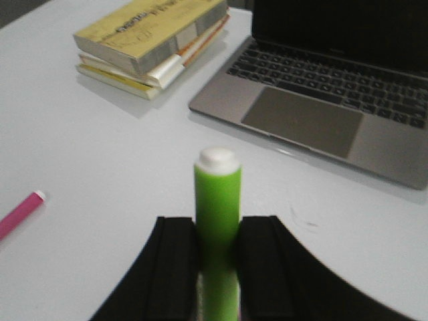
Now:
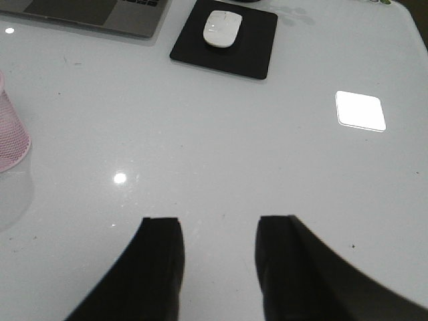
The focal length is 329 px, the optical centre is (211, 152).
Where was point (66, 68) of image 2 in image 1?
[295, 229]
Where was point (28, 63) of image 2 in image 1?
[243, 209]
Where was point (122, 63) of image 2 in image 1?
[379, 234]
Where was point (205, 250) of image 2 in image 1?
out of view
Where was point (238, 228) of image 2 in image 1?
out of view
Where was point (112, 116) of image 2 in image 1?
out of view
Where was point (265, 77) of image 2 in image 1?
out of view
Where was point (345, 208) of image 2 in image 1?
out of view
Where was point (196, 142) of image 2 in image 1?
out of view
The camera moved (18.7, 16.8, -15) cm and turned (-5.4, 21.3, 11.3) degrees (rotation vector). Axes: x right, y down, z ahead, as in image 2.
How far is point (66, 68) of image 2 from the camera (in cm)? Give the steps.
Match in image 1: (295, 229)
Lens distortion: small
Corrected for the turn = (295, 229) rotated by (5.4, -21.3, -11.3) degrees = (181, 190)
Disparity in y = 190 − 68 = 122 px
Pixels from centre = 190 − 152 = 38 px
Depth = (focal length × move down − pixels from centre × move ahead) ÷ disparity = (329 × 16.8 − 38 × (-15)) ÷ 122 = (5527.2 − (-570)) ÷ 122 = 6097.2 ÷ 122 = 50.0 cm
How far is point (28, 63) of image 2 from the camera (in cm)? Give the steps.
Match in image 1: (243, 209)
Lens distortion: small
Corrected for the turn = (243, 209) rotated by (5.4, -21.3, -11.3) degrees = (127, 183)
Disparity in y = 183 − 63 = 120 px
Pixels from centre = 183 − 152 = 31 px
Depth = (focal length × move down − pixels from centre × move ahead) ÷ disparity = (329 × 16.8 − 31 × (-15)) ÷ 120 = (5527.2 − (-465)) ÷ 120 = 5992.2 ÷ 120 = 49.9 cm
